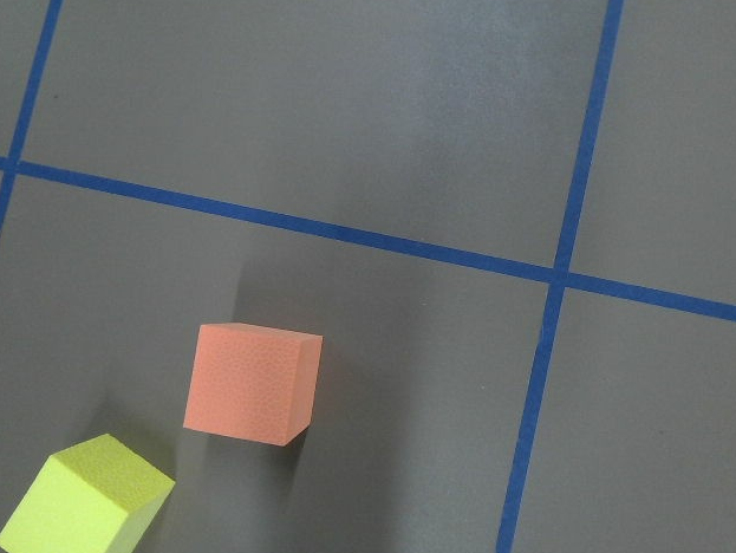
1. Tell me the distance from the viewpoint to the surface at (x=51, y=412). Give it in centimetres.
38.8 centimetres from the camera.
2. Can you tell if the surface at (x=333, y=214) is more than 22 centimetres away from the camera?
Yes
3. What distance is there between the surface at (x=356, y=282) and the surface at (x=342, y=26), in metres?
I'd say 0.181 metres.
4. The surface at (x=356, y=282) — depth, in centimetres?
Roughly 37.1 centimetres.
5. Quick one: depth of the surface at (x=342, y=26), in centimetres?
The camera is 38.3 centimetres from the surface at (x=342, y=26).
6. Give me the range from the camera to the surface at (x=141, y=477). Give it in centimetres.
About 35.5 centimetres.
